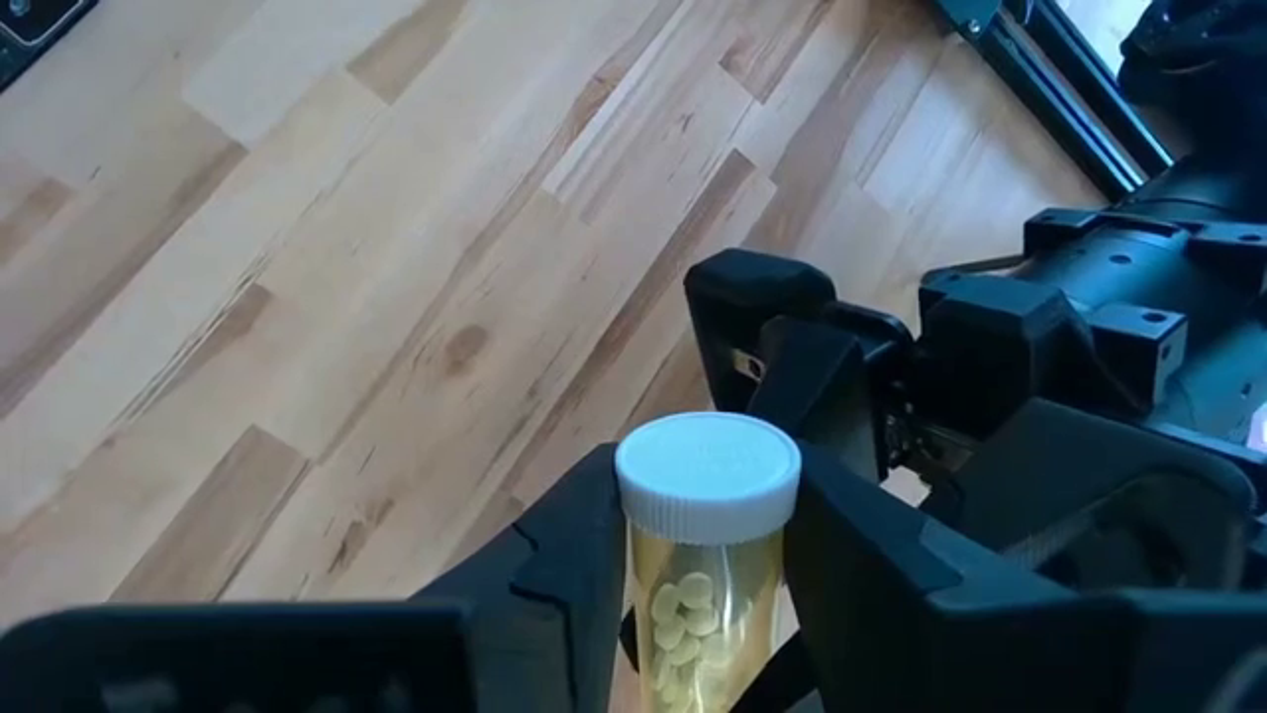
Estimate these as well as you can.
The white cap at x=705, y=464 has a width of 1.0 in.
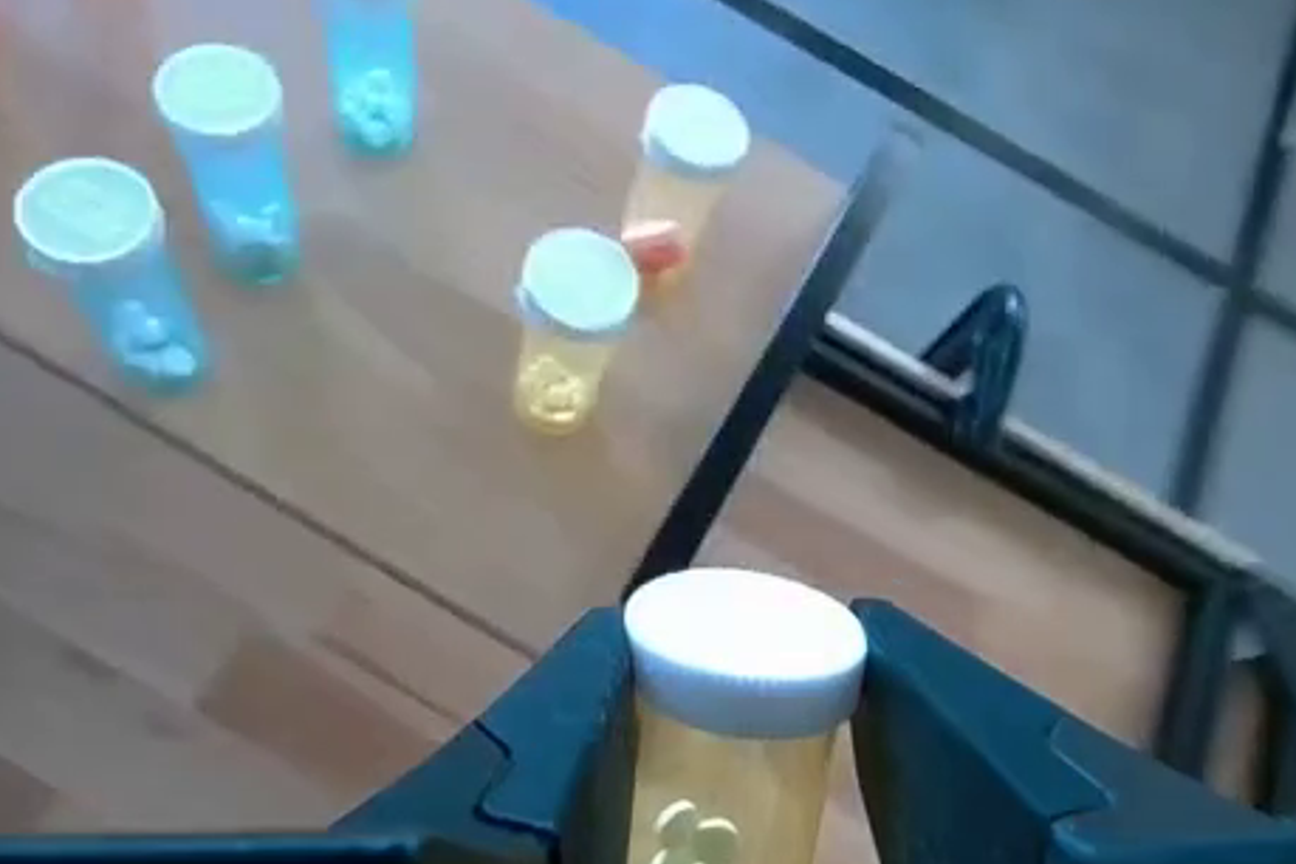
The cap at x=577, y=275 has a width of 1.4 in.
